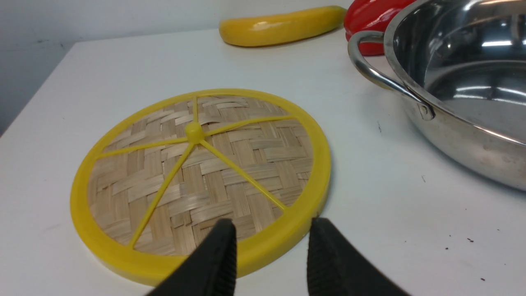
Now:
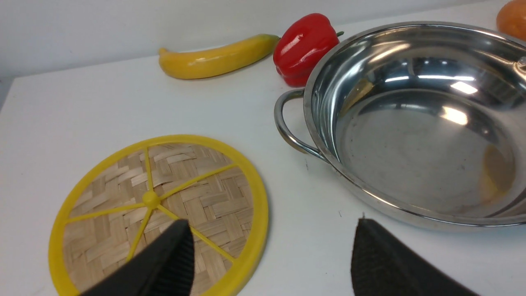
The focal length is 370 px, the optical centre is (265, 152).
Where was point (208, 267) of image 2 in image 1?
[253, 211]
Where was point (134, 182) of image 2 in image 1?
[178, 121]
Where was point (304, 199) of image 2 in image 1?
[376, 160]
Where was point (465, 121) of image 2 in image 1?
out of view
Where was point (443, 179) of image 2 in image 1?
out of view
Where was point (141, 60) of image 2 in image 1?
[201, 32]
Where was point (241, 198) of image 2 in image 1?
[299, 147]
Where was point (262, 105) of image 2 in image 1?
[327, 72]
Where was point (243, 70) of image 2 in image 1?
[307, 42]
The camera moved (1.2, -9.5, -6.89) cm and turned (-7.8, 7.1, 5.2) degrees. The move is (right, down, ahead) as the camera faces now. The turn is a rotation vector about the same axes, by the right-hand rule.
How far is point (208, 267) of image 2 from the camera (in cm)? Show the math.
In image 1: (253, 211)
Lens distortion: small
With the camera's turn undone = (253, 211) rotated by (7.8, -7.1, -5.2) degrees = (210, 163)
Disparity in y = 163 − 267 = -104 px
Pixels from centre = 163 − 152 = 11 px
Depth = (focal length × move down − pixels from centre × move ahead) ÷ disparity = (370 × (-9.5) − 11 × (-6.89)) ÷ (-104) = (-3515 − (-75.79)) ÷ (-104) = -3439.21 ÷ (-104) = 33.1 cm
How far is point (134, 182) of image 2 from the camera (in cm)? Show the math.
In image 1: (178, 121)
Lens distortion: small
With the camera's turn undone = (178, 121) rotated by (7.8, -7.1, -5.2) degrees = (121, 78)
Disparity in y = 78 − 182 = -104 px
Pixels from centre = 78 − 152 = -74 px
Depth = (focal length × move down − pixels from centre × move ahead) ÷ disparity = (370 × (-9.5) − (-74) × (-6.89)) ÷ (-104) = (-3515 − 509.86) ÷ (-104) = -4024.86 ÷ (-104) = 38.7 cm
